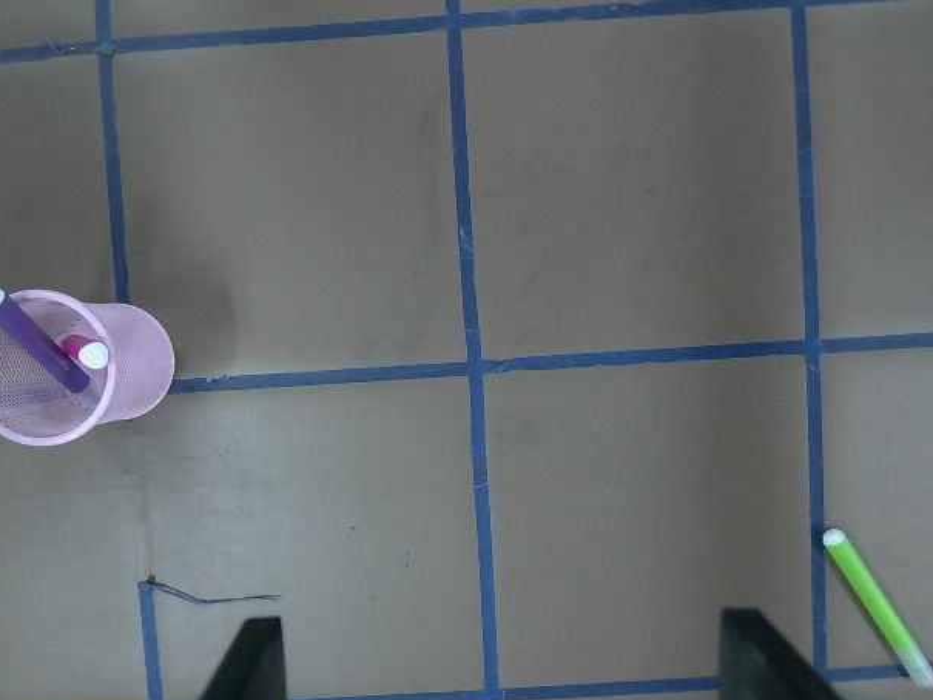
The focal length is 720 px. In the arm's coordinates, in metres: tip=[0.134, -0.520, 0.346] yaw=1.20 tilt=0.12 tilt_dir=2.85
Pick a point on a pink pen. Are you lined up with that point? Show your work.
Pink pen: at (87, 350)
Spot straight below the gripper: (468, 453)
Gap right in the image ≈ -0.212 m
Gap up in the image ≈ 0.074 m
Image right, in the arm's axes = (cos(yaw), sin(yaw)) = (cos(1.20), sin(1.20)) = (0.362, 0.932)
Image up, in the arm's axes = (-sin(yaw), cos(yaw)) = (-0.932, 0.362)
Move = gap right × image right + gap up × image up = -0.212 × (0.362, 0.932) + 0.074 × (-0.932, 0.362) = (-0.146, -0.171) m
Target = tip + move = (0.134, -0.520) + (-0.146, -0.171) = (-0.012, -0.691) m
Length of the move = √((-0.146)² + (-0.171)²) = 0.225 m
Lined up (within 0.02 m)? 0.225 ≥ 0.02, so no
